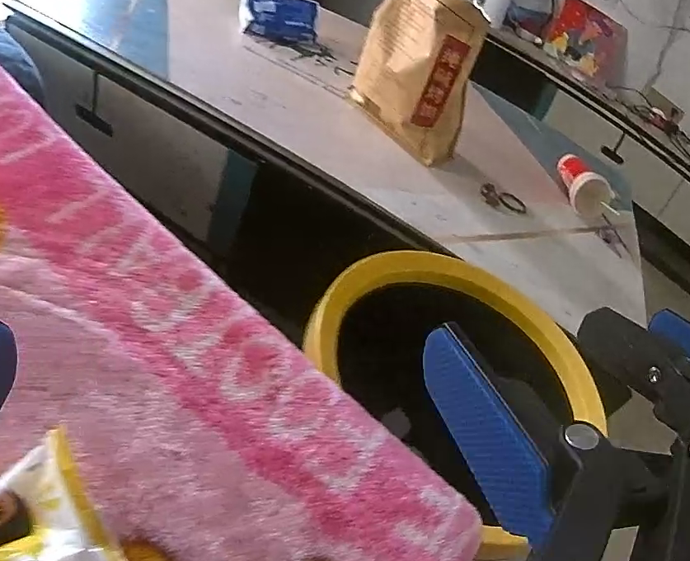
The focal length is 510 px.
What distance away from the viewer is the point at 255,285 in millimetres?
813

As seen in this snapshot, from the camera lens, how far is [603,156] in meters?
1.727

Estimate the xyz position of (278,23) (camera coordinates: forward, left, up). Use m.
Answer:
(0.896, 0.116, 0.499)

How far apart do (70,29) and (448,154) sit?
68.0 cm

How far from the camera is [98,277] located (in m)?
0.247

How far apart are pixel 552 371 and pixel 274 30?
0.803m

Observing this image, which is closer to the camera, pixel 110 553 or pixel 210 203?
pixel 110 553

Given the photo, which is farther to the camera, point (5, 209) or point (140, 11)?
point (140, 11)

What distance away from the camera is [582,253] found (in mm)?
754

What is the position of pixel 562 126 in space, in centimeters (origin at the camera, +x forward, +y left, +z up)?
(173.4, -84.9, 52.6)

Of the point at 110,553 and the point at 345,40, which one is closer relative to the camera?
the point at 110,553

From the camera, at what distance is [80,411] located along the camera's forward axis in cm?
19.7

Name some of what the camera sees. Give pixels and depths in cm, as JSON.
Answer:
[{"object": "yellow-white snack wrapper", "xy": [30, 539], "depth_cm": 13.4}, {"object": "pink fleece blanket", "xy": [143, 306], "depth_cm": 24.7}]

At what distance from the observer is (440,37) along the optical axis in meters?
0.641

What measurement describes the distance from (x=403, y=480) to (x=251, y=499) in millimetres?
76

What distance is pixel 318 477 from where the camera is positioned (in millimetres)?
224

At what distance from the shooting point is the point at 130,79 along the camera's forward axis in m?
0.688

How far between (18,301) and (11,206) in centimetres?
7.3
